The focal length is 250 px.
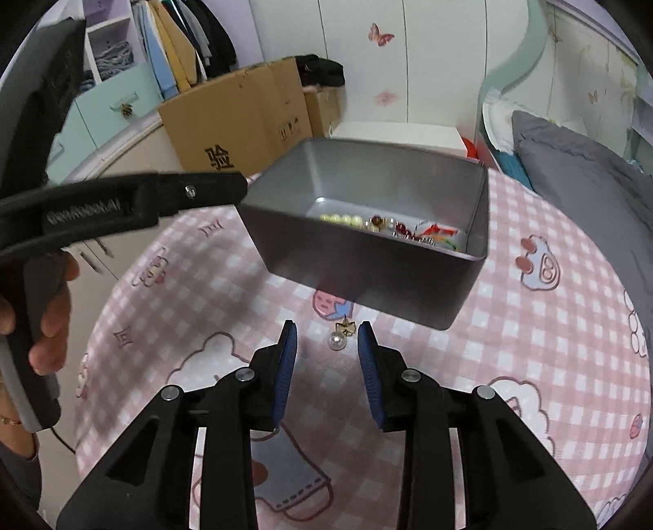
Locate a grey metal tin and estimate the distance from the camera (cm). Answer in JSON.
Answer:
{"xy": [367, 261], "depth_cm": 12.4}

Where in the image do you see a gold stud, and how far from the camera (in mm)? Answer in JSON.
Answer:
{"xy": [340, 336], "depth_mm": 150}

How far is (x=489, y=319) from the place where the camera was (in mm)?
137

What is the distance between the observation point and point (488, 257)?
167mm

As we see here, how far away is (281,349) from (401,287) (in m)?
0.07

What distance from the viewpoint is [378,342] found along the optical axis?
14.4 cm

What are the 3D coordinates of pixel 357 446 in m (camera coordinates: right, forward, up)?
(0.017, 0.106, -0.094)

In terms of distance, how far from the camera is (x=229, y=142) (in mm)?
710

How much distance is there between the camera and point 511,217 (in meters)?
0.19

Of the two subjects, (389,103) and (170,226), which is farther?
(389,103)

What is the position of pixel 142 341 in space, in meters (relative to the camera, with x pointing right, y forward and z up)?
(-0.155, 0.165, -0.064)

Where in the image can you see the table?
(550, 347)

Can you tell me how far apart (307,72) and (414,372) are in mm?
1111

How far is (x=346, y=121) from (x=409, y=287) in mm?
1360

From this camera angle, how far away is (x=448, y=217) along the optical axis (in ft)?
0.60

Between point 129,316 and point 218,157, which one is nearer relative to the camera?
point 129,316

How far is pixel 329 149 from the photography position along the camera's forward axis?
18.7 cm

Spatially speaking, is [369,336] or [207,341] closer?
[369,336]

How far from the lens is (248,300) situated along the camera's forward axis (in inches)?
7.00

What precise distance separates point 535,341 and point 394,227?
137 millimetres
